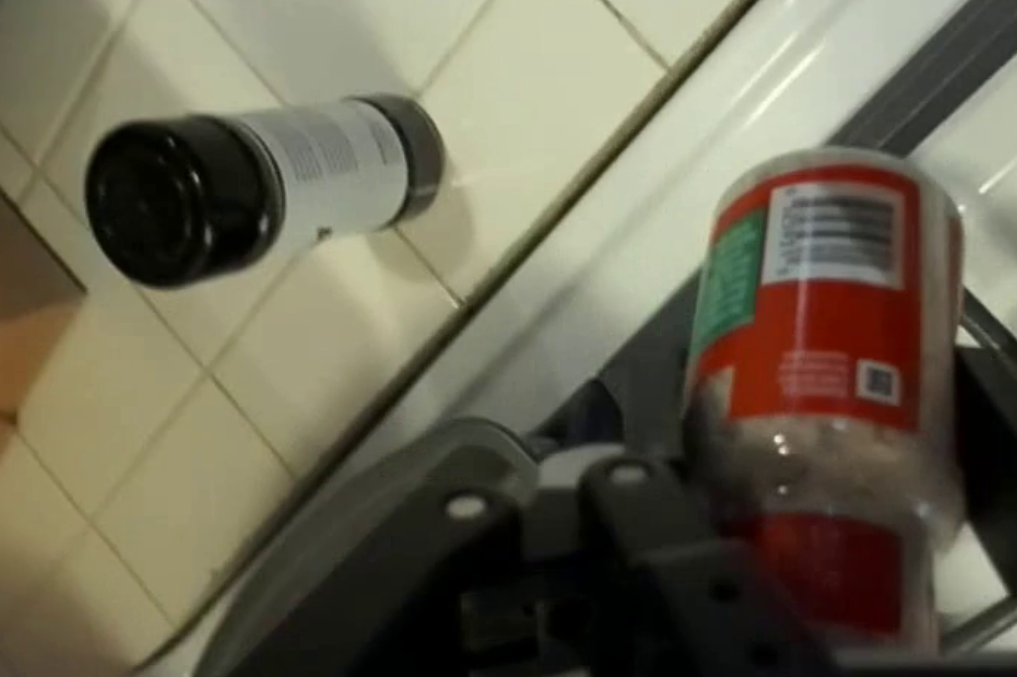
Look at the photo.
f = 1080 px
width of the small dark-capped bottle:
3.9 cm
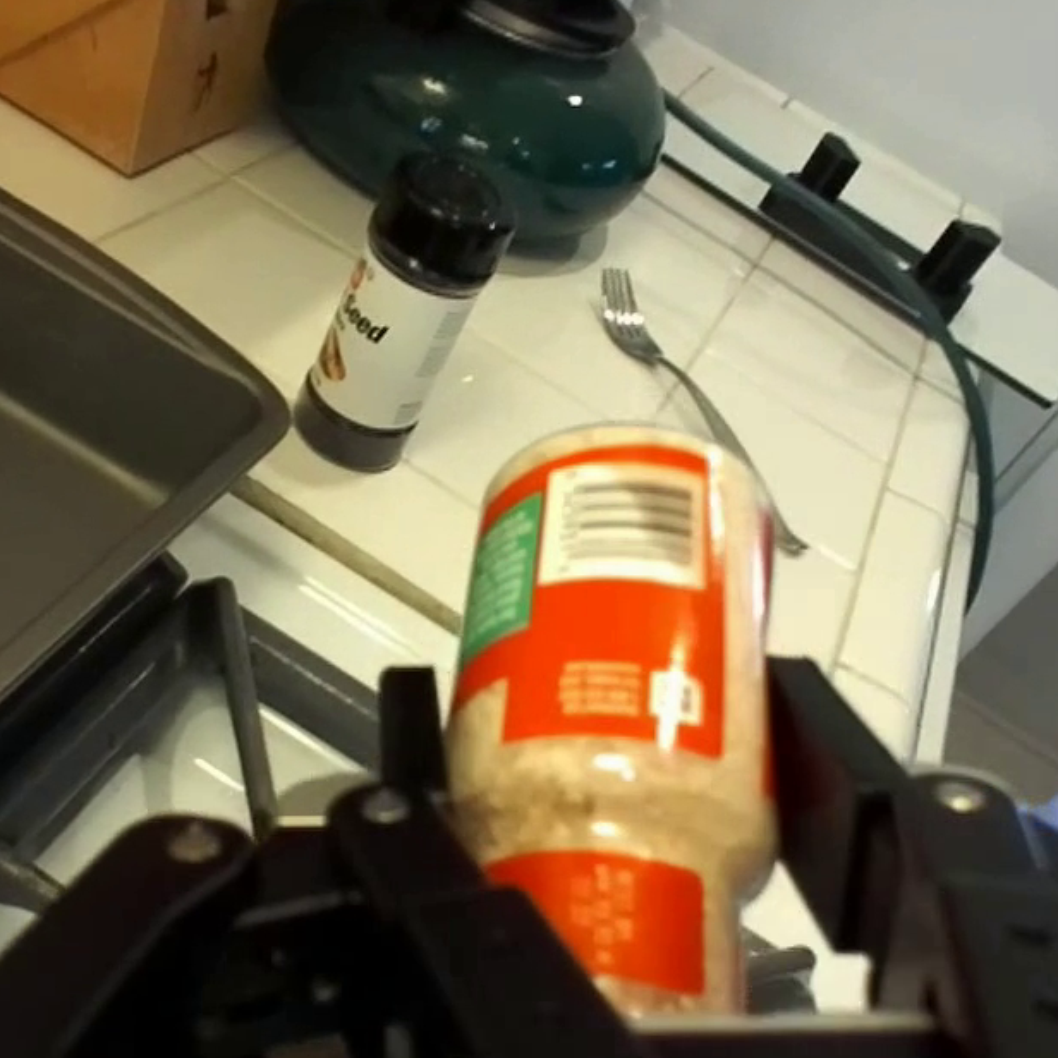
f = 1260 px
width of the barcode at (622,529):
1.9 cm
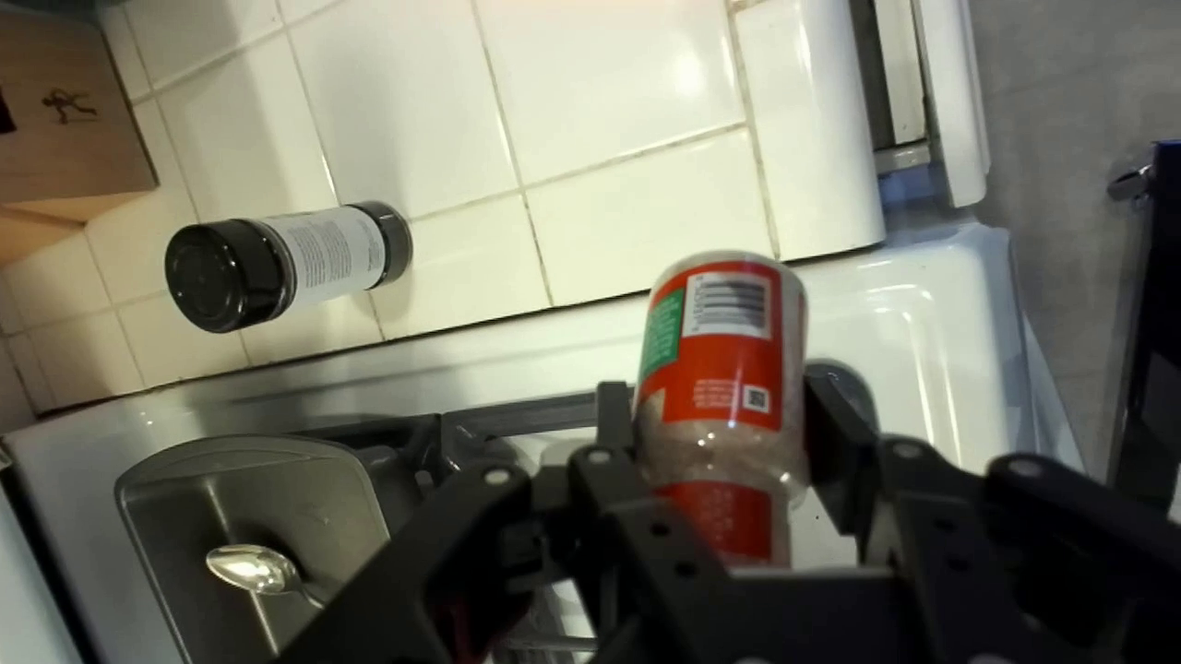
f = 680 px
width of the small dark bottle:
4.0 cm
